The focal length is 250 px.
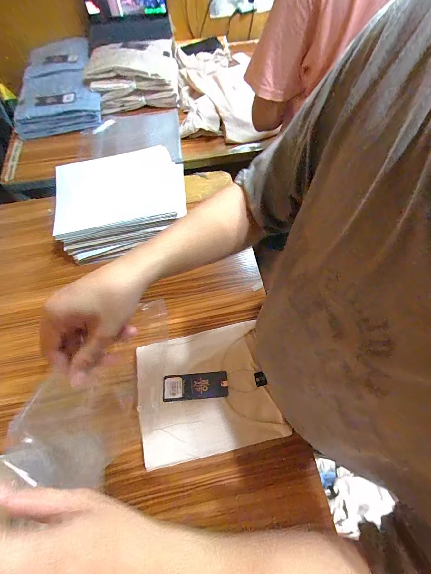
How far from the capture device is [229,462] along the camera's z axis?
0.447m

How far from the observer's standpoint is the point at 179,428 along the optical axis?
0.444m

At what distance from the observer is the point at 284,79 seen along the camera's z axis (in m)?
0.481

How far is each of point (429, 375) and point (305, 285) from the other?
0.135m

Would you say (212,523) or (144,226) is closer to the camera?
(212,523)

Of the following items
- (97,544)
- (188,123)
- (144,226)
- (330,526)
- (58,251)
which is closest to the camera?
(97,544)

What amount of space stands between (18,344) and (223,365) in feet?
1.437

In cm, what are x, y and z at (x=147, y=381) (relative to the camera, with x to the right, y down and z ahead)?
(-12.6, 17.5, 46.8)

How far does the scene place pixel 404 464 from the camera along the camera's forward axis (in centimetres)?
19.6

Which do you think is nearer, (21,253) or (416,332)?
(416,332)

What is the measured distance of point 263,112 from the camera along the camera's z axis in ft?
1.827

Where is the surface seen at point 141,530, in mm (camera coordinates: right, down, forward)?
(-54, 179, 186)

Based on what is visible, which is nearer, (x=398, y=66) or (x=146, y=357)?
(x=398, y=66)

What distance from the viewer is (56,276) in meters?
0.595

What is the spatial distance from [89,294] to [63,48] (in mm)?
1057

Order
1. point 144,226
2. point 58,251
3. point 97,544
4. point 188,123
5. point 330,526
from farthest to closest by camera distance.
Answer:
1. point 188,123
2. point 58,251
3. point 144,226
4. point 330,526
5. point 97,544

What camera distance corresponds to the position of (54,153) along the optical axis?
0.768 meters

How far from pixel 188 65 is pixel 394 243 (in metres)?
1.026

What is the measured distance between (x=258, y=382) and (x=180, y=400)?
147 millimetres

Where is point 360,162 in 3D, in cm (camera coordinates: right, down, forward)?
(11.3, -9.7, 19.6)

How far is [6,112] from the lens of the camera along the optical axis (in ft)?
2.851

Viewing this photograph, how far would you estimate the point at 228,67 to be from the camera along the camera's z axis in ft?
3.058

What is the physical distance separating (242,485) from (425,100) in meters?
0.538
